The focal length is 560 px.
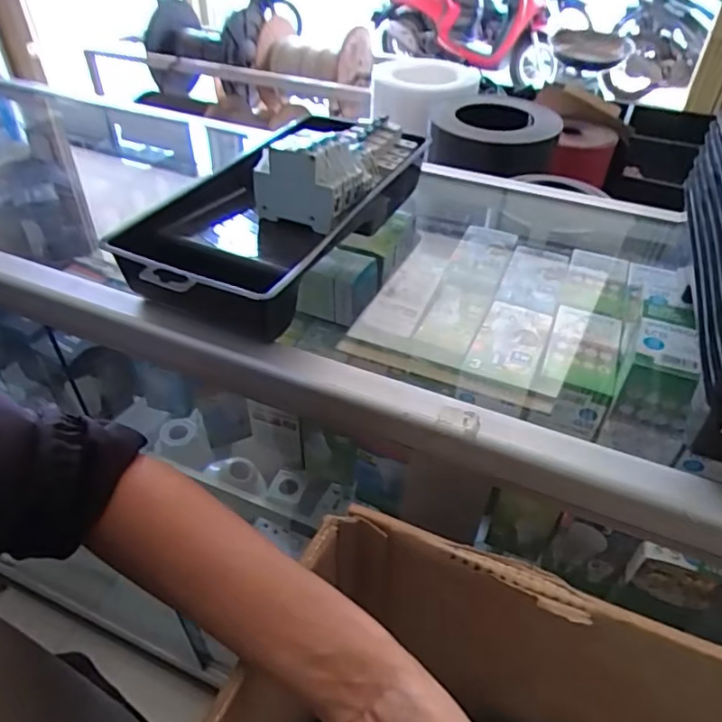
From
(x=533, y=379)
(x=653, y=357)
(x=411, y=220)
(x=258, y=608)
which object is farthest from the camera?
(x=411, y=220)

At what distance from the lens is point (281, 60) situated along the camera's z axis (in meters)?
1.784

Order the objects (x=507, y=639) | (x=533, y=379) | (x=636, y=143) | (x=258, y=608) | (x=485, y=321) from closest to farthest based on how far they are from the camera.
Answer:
(x=258, y=608)
(x=507, y=639)
(x=533, y=379)
(x=485, y=321)
(x=636, y=143)

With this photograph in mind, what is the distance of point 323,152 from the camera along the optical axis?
456 millimetres

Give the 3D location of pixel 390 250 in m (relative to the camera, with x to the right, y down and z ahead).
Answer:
(0.035, -0.132, 0.665)

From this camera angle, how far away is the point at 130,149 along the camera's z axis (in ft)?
2.886

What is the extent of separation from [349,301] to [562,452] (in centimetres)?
32.4

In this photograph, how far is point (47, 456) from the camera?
0.972 feet

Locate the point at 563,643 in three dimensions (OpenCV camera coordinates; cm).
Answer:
(12.6, 17.6, 34.8)

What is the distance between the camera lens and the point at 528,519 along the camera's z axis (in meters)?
0.512

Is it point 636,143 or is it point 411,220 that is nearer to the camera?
point 411,220

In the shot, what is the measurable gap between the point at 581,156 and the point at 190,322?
117.8 cm

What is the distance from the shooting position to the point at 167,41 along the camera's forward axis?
6.920 feet

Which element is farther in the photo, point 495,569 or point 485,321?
point 485,321

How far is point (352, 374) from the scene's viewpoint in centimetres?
40.2

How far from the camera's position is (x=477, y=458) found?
14.60 inches

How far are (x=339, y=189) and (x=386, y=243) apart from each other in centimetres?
21.1

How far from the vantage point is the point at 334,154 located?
472 mm

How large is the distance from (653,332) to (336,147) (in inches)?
12.16

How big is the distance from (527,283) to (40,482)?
0.497 metres

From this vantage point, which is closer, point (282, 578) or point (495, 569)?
point (282, 578)

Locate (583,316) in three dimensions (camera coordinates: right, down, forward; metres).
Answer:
(0.226, -0.045, 0.568)

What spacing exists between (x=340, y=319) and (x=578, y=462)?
0.350 meters
